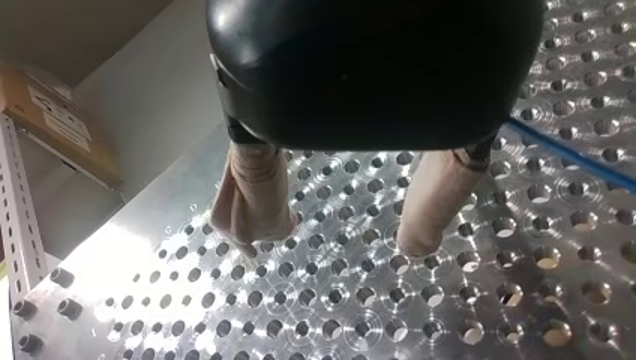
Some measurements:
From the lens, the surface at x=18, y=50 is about 195.8 cm away.
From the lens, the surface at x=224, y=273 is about 23.6 cm away.
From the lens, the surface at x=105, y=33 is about 212.4 cm away.
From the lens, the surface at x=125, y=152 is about 162.3 cm away.
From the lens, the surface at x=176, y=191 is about 29.0 cm away.
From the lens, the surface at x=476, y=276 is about 17.9 cm away.
